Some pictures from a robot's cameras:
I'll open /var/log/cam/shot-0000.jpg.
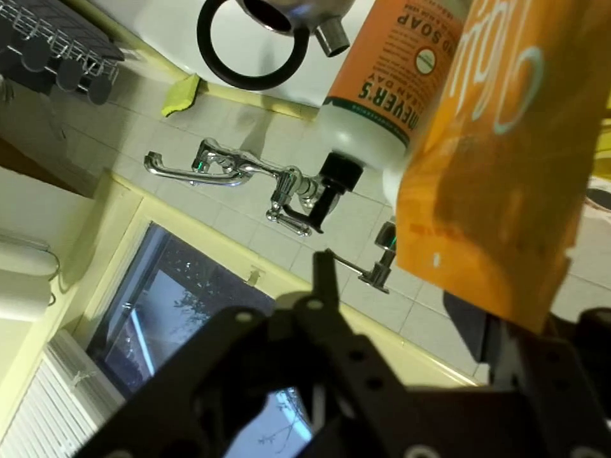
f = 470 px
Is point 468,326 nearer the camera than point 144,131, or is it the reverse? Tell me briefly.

Looking at point 468,326 and point 144,131, what sits nearer the lens is point 468,326.

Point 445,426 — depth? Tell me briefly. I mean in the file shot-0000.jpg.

In camera coordinates, point 445,426 has a depth of 8.3 cm.

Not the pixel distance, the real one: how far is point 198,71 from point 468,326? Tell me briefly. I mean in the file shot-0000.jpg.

Measured point to point, point 198,71 and point 468,326 are 97.0 cm apart.

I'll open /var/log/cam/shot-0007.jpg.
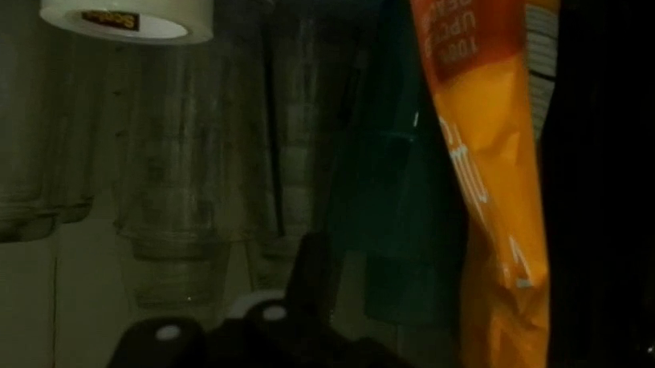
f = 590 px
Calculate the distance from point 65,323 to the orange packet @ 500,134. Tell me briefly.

Going straight from point 65,323 to the orange packet @ 500,134 covers 34.9 cm.

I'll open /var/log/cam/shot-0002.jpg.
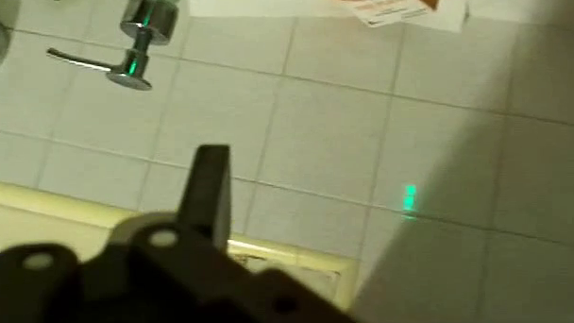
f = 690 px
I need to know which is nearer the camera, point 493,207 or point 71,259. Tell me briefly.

The nearer to the camera, of point 493,207 and point 71,259, is point 71,259.

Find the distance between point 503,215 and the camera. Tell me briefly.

From the viewpoint of this photo, point 503,215 is 63.7 cm away.

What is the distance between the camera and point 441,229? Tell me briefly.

The camera sees point 441,229 at a depth of 64.2 cm.

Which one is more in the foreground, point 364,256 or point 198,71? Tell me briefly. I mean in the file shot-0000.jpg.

Of point 364,256 and point 198,71, nearest the camera position is point 364,256.

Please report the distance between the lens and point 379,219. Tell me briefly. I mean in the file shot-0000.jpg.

Point 379,219 has a depth from the camera of 70.4 cm.

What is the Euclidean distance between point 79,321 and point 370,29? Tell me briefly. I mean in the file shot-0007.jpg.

The segment joining point 79,321 and point 370,29 has a length of 28.2 cm.

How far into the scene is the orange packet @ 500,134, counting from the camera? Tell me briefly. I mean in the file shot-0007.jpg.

The estimated depth of the orange packet @ 500,134 from the camera is 18.1 cm.

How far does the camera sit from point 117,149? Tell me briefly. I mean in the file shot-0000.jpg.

In camera coordinates, point 117,149 has a depth of 119.0 cm.

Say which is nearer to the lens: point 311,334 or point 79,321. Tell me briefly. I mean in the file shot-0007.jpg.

Out of point 311,334 and point 79,321, closest to the camera is point 311,334.

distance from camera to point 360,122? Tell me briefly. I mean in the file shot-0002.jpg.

Measured from the camera, point 360,122 is 67.2 cm away.

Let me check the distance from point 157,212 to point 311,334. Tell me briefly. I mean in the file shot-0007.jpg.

The 3D distance between point 157,212 and point 311,334 comes to 27.9 cm.

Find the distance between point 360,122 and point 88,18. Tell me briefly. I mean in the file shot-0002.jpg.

Measured point to point, point 360,122 and point 88,18 are 31.0 cm apart.

